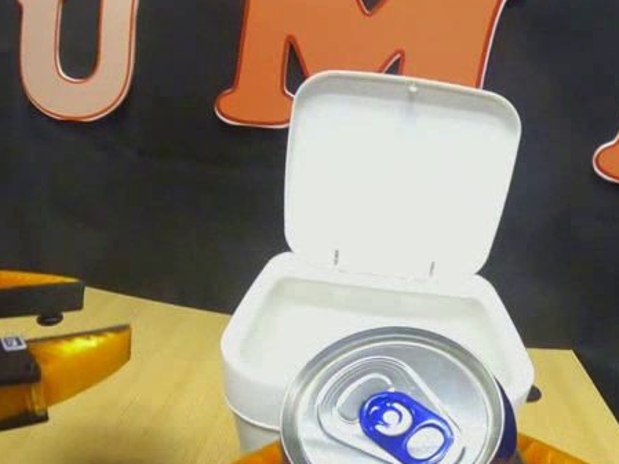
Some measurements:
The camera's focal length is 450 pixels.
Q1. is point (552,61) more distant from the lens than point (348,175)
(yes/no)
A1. yes

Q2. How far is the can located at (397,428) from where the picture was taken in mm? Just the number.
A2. 104

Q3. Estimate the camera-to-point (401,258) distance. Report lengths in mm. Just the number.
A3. 387

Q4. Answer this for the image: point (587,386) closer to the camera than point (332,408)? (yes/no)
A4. no

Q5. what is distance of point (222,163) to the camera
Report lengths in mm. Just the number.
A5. 569

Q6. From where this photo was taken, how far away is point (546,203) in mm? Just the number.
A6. 520

